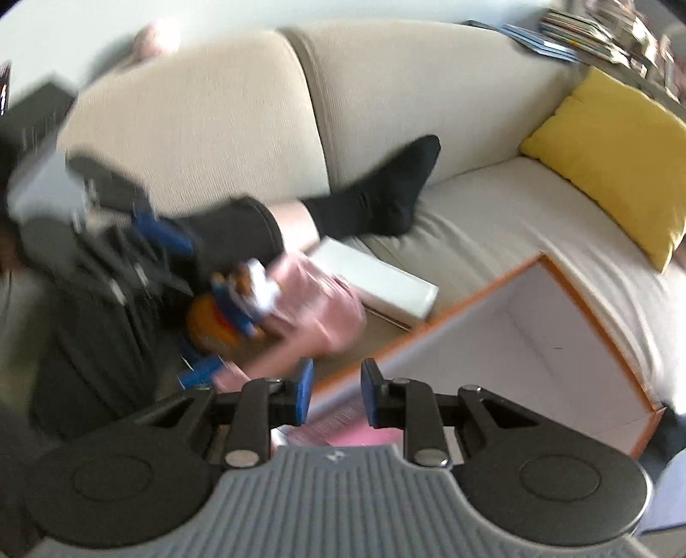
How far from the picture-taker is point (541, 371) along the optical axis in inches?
10.41

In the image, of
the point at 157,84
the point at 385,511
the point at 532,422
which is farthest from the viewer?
the point at 157,84

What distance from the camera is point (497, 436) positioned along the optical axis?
0.199 ft

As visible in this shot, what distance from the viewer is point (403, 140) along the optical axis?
1.303 feet

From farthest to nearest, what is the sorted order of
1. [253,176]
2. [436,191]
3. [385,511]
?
[436,191], [253,176], [385,511]

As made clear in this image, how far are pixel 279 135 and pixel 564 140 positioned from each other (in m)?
0.490

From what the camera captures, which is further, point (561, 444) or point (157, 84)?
point (157, 84)

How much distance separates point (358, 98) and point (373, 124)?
0.043 meters

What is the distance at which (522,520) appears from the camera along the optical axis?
1.44 inches

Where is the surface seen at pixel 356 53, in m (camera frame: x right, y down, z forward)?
(0.015, -0.306, 0.306)

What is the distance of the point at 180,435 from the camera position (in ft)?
0.200

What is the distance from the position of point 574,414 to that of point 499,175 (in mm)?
386

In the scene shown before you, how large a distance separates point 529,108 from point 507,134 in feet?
0.232

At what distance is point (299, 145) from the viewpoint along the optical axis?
0.358 metres

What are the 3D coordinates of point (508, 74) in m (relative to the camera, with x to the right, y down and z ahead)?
(0.263, -0.359, 0.359)

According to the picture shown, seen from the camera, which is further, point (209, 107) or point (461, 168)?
point (461, 168)

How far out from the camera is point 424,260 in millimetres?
374

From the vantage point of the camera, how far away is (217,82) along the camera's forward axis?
262 millimetres

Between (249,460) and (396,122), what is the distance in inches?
17.15

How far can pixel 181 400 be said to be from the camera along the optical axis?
0.079 m

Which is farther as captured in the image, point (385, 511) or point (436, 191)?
point (436, 191)

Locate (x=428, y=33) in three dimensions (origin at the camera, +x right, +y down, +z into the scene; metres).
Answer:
(0.118, -0.373, 0.315)

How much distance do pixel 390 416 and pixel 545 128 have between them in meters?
0.592
